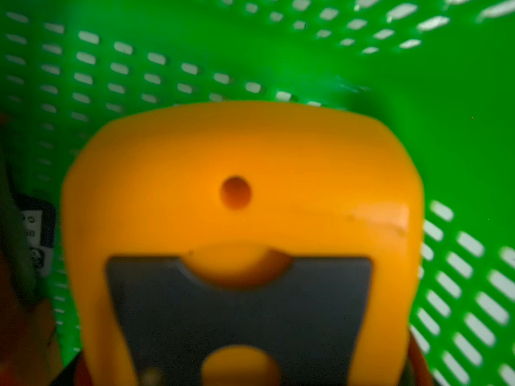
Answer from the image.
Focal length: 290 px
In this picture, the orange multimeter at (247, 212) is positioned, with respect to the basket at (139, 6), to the right.
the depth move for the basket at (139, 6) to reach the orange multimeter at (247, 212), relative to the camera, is closer
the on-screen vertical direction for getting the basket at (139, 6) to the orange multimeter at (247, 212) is down
